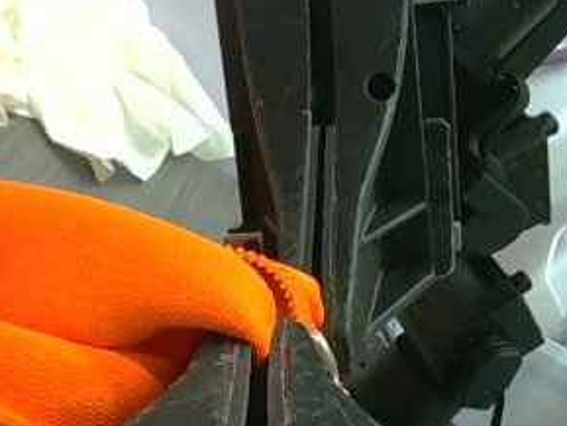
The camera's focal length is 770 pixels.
Is pixel x=101, y=110 more in the foreground than pixel x=552, y=108? Yes or no?
No
